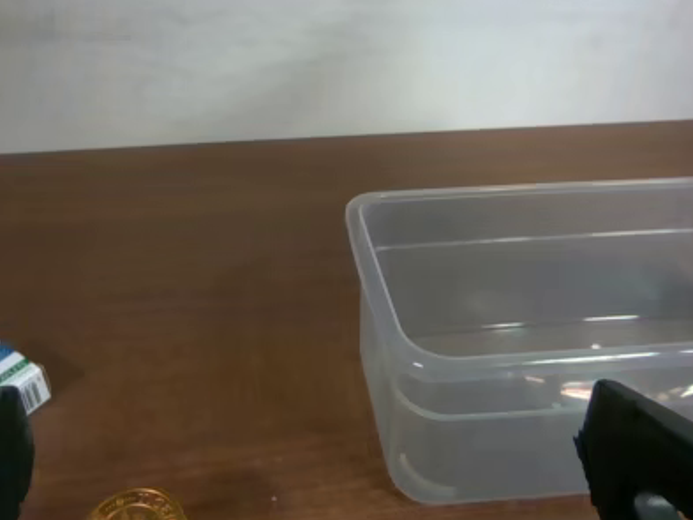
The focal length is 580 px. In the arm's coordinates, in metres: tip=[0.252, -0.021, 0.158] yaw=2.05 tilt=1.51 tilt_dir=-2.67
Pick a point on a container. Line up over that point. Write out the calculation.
Container: at (547, 288)
Spot straight below the gripper: below the image
Error right in the image ≈ 0.145 m
Error up in the image ≈ 0.212 m
Image right, in the arm's axes = (cos(yaw), sin(yaw)) = (cos(2.05), sin(2.05)) = (-0.461, 0.887)
Image up, in the arm's axes = (-sin(yaw), cos(yaw)) = (-0.887, -0.461)
Move = error right · image right + error up · image up = 0.145 · (-0.461, 0.887) + 0.212 · (-0.887, -0.461) = (-0.255, 0.031) m
Goal = tip + move = (0.252, -0.021) + (-0.255, 0.031) = (-0.003, 0.010) m
Length of the move = √((-0.255)² + 0.031²) = 0.257 m
Lined up before the move (within 0.02 m)? 0.257 ≥ 0.02, so no
